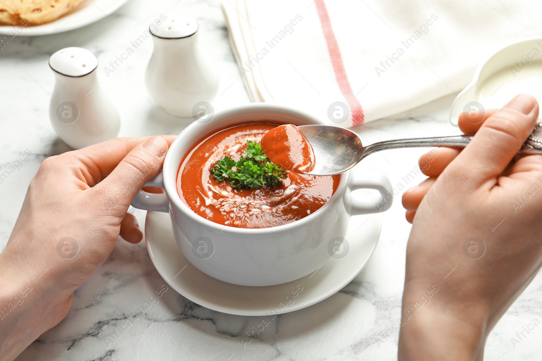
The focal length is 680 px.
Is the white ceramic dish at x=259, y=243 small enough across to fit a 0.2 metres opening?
yes

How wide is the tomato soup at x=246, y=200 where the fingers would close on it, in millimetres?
95

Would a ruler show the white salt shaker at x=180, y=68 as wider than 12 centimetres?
no

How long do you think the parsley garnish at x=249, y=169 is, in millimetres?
50

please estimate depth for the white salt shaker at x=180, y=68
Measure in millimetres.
532

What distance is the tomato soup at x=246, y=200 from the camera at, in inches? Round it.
17

